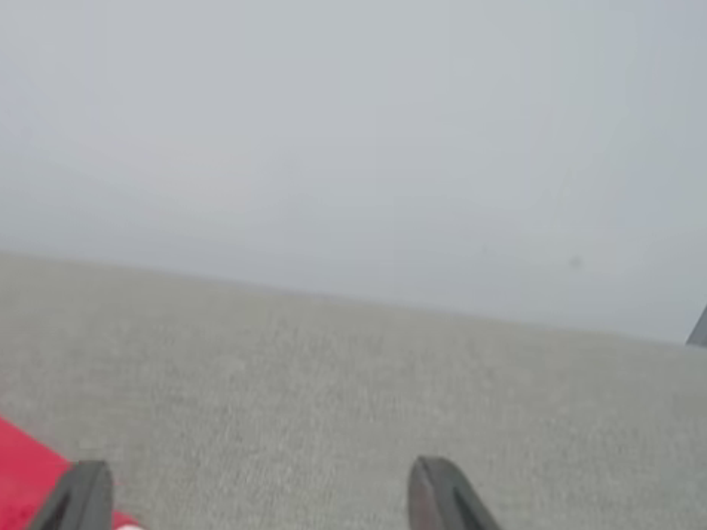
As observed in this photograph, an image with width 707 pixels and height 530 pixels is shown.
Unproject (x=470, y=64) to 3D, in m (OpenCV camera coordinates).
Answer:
(0.073, -0.127, 0.508)

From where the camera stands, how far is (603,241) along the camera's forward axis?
1.884 ft

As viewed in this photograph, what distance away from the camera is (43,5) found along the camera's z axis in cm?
49.2

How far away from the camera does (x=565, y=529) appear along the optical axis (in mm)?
308

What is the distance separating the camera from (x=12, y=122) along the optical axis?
0.54 meters

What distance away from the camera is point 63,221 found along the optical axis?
1.913 ft

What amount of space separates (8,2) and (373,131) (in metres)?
0.27

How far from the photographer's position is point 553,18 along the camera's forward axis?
491 mm

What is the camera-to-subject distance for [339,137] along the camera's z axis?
53.6 centimetres

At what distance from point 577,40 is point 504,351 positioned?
0.700 feet

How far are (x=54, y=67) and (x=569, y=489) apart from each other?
0.43 metres

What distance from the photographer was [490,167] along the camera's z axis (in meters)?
0.55

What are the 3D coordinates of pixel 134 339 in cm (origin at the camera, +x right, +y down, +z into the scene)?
(-11.6, 3.9, 37.9)

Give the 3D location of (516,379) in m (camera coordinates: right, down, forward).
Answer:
(0.082, 0.060, 0.388)

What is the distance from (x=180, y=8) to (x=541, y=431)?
1.140ft

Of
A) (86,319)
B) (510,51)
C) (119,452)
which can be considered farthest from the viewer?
(510,51)

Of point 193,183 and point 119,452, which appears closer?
point 119,452

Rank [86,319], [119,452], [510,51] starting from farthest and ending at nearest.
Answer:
[510,51], [86,319], [119,452]

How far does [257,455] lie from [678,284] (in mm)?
398

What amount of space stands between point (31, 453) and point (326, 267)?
1.154ft

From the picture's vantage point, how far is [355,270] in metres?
0.59

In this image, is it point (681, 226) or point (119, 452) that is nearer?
point (119, 452)

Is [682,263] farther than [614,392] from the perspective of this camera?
Yes
